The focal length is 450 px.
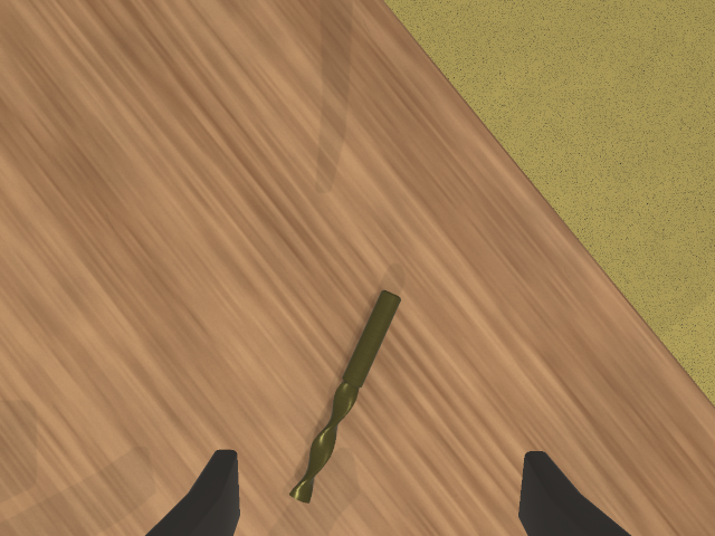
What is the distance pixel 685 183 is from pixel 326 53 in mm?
960

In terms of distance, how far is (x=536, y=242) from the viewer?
22.5 cm

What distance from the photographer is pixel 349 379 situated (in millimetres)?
208

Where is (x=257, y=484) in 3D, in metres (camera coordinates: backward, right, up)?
(-0.214, -0.047, -0.102)

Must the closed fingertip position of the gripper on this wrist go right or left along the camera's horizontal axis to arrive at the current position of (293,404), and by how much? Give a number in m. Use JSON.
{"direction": "left", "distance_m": 0.038}

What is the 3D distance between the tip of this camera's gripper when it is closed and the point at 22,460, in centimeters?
18.1

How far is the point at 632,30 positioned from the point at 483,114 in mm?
358

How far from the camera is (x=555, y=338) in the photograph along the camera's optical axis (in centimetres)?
22.2

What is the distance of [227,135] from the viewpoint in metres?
0.223

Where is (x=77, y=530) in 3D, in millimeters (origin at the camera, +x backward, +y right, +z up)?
(-210, -130, -122)

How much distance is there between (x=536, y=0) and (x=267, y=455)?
1.032 m

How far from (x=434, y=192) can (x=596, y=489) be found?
6.44 inches

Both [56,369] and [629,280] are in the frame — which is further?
[629,280]

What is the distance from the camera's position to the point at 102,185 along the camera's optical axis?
22.0 cm

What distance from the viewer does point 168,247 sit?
0.219 meters

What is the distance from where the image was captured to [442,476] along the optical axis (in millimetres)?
217

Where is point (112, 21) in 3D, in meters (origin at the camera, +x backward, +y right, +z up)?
(-0.225, -0.121, 0.122)

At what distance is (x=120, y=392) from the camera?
21.5 centimetres

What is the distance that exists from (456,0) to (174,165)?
2.949ft

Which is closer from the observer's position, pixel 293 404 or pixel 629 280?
pixel 293 404

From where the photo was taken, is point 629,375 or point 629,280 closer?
point 629,375

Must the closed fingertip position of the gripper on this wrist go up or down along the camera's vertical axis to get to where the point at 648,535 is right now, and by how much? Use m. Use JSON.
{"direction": "down", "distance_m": 0.063}

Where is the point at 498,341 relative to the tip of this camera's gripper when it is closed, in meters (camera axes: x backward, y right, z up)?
(-0.084, 0.062, 0.030)

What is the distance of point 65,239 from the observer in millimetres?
218

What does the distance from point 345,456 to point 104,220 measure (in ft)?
0.532
